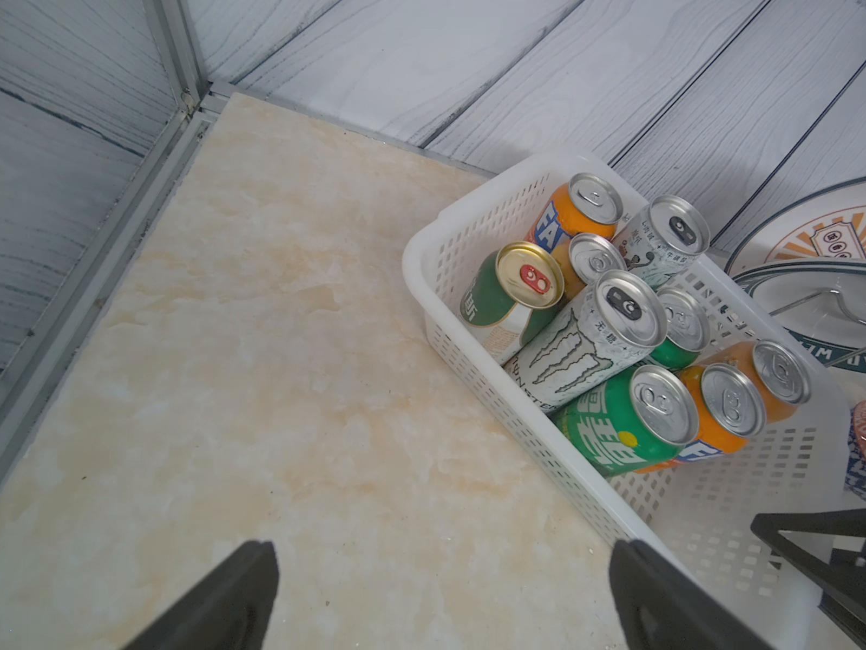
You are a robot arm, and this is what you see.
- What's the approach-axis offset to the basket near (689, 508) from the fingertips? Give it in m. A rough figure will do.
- Approx. 0.16 m.
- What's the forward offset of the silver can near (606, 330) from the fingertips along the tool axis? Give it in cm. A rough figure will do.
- Approx. 15 cm.
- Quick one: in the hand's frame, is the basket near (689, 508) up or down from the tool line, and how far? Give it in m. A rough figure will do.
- Down 0.18 m.
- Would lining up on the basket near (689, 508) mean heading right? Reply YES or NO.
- YES.
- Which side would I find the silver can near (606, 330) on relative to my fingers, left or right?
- Right.
